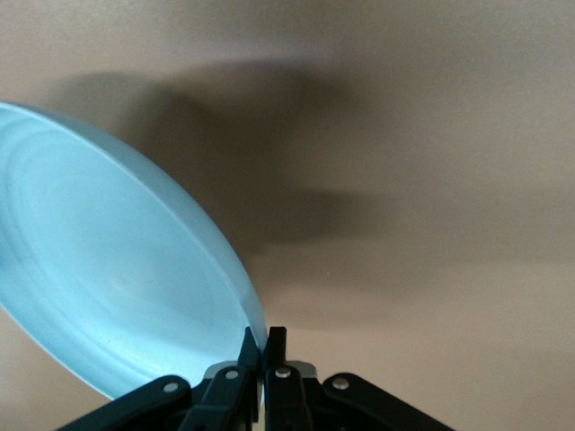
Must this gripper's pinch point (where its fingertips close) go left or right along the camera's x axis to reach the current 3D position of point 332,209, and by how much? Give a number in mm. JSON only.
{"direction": "right", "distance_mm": 37}

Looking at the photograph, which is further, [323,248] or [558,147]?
[323,248]

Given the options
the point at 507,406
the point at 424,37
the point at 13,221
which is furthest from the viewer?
the point at 507,406

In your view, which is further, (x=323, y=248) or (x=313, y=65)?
(x=323, y=248)

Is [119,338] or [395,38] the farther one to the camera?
[119,338]

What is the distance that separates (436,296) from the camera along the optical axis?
0.764ft

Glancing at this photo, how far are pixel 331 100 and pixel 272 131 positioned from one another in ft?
0.121

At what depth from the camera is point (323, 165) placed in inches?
7.77

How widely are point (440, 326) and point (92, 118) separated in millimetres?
274

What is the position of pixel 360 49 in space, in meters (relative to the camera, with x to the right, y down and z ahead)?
(0.033, -0.078, 0.160)

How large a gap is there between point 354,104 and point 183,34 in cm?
9.4

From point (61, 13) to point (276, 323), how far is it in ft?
0.820

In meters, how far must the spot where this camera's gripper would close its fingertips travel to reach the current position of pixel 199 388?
0.051

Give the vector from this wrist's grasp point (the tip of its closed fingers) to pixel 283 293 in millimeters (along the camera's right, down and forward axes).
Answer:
(6, -1, 102)

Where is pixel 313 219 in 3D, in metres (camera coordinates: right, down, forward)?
(0.015, 0.002, 0.220)

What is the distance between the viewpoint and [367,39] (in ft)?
0.517

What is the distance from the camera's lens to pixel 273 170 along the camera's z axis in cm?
20.7

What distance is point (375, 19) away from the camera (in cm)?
15.2

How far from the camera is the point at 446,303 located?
0.234m

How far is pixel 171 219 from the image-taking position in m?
0.151

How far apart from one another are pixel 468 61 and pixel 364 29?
48mm

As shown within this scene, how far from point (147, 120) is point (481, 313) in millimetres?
249

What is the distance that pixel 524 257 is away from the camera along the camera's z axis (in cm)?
20.1

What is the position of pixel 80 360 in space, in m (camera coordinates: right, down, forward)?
(-0.125, 0.086, 0.206)

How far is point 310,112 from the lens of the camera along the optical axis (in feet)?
0.598

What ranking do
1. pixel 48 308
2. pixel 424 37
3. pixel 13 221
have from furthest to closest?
pixel 48 308
pixel 13 221
pixel 424 37

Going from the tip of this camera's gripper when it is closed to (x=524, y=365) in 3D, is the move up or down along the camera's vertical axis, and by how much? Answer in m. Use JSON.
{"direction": "down", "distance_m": 0.049}
